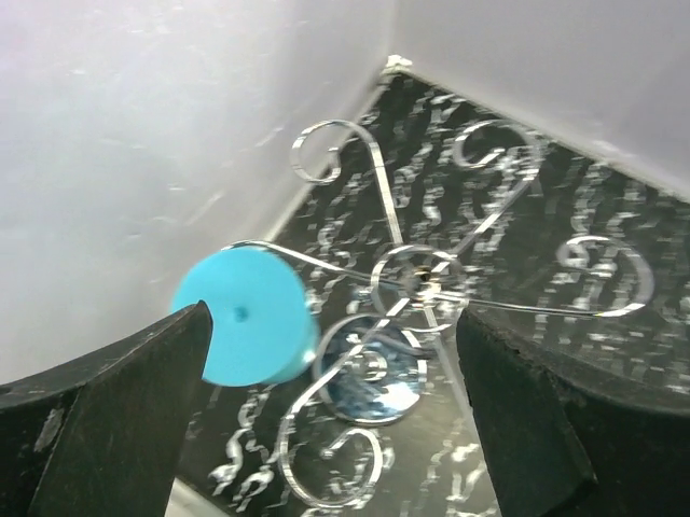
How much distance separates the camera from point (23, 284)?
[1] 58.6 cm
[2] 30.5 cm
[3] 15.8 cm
[2] 30.5 cm
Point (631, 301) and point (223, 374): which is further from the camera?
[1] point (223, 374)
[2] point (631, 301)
[2] point (631, 301)
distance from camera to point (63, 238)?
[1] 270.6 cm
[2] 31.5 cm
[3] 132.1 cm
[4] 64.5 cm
[2] 31.5 cm
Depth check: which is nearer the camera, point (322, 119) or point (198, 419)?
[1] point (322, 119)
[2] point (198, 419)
[2] point (198, 419)
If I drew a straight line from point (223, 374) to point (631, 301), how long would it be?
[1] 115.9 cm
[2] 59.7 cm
[2] 59.7 cm
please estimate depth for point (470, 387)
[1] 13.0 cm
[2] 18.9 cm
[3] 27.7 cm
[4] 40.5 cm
[1] 13.0 cm
